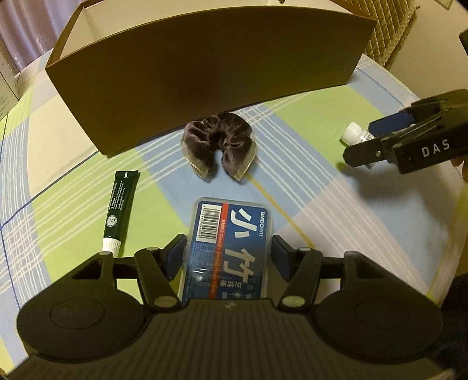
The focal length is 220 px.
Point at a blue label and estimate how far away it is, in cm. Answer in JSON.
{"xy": [231, 248], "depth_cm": 13.1}
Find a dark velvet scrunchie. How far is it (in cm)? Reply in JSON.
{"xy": [219, 145], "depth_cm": 17.7}
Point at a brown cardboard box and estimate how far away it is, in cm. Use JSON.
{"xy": [204, 73], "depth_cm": 16.8}
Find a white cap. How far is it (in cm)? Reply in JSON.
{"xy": [111, 245], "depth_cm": 14.9}
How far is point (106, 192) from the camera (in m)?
0.184
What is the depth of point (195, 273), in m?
0.126
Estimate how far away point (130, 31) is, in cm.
10.5
